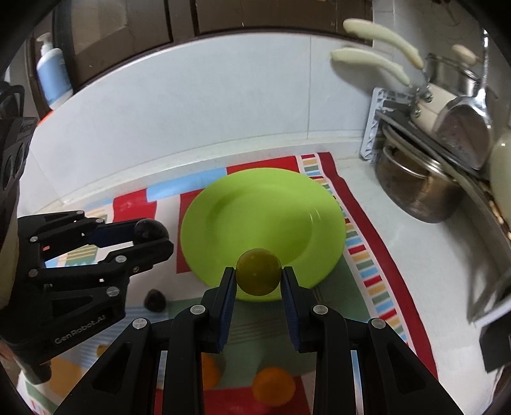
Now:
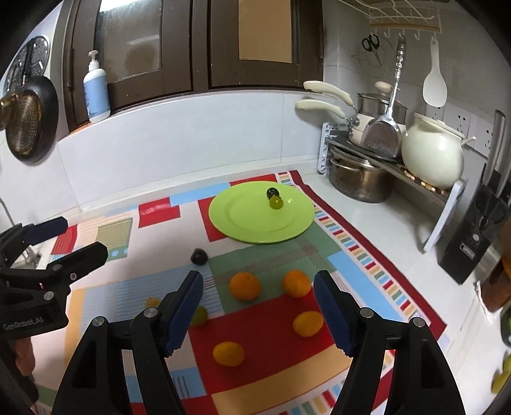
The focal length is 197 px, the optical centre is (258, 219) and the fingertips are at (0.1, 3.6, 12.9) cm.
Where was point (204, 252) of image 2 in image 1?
[162, 296]
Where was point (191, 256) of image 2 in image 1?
[144, 300]
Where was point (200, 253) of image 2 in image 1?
[154, 300]
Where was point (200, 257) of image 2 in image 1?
[153, 305]
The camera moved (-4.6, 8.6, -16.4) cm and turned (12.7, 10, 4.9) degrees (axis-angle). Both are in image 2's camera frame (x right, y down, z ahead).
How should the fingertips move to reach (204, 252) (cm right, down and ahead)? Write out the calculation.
Match in image 1: (162, 296)
Lens distortion: too large to triangulate
Depth by eye ≈ 31.2 cm
Right of the camera ≈ -8.8 cm
Down from the camera ≈ 5.4 cm
Offset = (right, down, depth) − fingertips = (-8.8, 5.4, 31.2) − (0.1, 3.6, 12.9) = (-8.9, 1.8, 18.3) cm
Between the fingers? no
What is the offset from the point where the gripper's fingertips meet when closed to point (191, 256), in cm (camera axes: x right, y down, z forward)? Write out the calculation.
Match in image 1: (144, 300)
Lens distortion: too large to triangulate
Depth by eye ≈ 30.9 cm
Right of the camera ≈ -11.1 cm
Down from the camera ≈ 6.1 cm
Offset = (right, down, depth) − fingertips = (-11.1, 6.1, 30.9) − (0.1, 3.6, 12.9) = (-11.2, 2.5, 18.0) cm
Between the fingers? no
